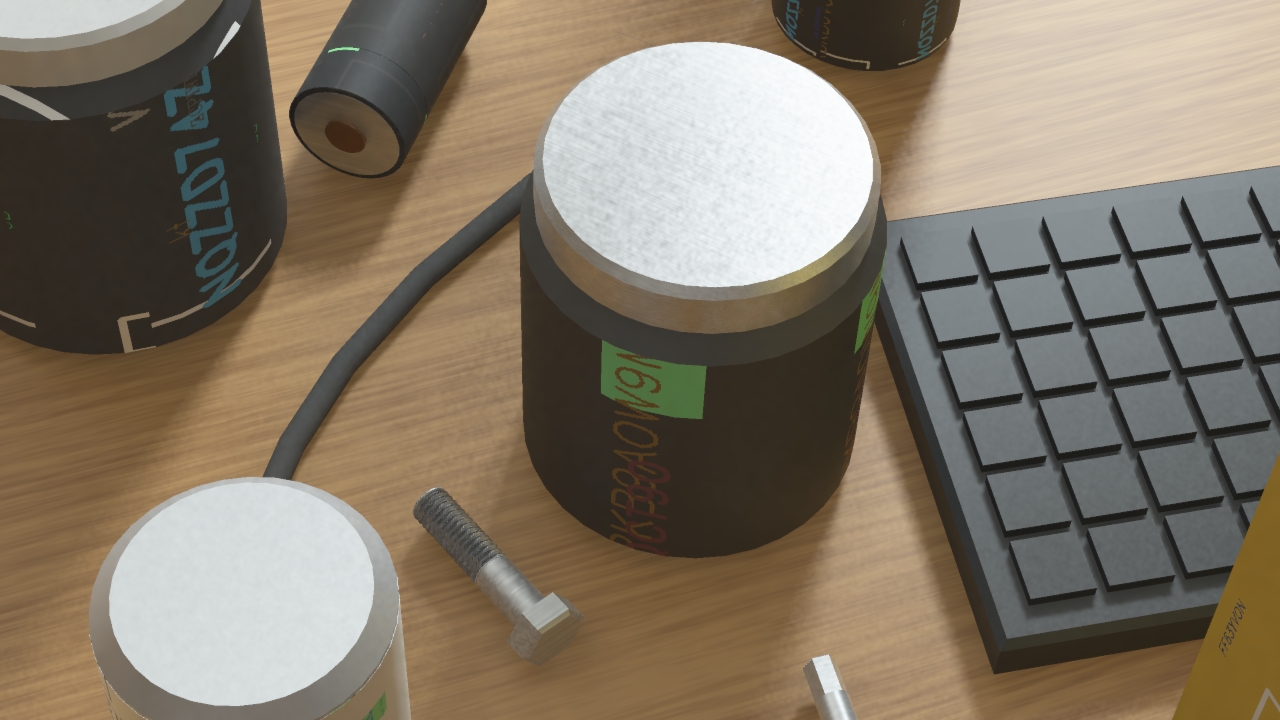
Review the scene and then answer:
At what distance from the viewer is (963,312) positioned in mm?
611

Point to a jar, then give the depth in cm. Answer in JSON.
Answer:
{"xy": [698, 296], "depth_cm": 50.6}

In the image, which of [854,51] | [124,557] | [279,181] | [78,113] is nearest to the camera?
[124,557]

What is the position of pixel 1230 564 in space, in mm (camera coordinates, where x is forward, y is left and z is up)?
(567, -137, -47)

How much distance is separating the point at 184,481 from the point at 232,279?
0.053 m

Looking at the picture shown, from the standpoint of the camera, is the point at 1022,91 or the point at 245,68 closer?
the point at 245,68

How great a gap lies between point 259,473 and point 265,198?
2.73 inches

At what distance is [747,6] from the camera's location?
70.0 cm

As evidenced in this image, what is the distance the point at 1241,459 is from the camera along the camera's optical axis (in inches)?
23.06

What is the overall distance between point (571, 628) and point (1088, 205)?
184 millimetres

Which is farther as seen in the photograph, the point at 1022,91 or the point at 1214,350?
the point at 1022,91

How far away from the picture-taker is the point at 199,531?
16.76 inches

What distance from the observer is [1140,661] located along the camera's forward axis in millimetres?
571

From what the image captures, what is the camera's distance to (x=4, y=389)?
2.001 feet

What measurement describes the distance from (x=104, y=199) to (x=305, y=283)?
0.079 m

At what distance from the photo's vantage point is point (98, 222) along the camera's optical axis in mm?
571

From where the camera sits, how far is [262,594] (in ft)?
1.372

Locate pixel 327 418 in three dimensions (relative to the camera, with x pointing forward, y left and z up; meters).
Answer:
(0.607, 0.077, -0.014)
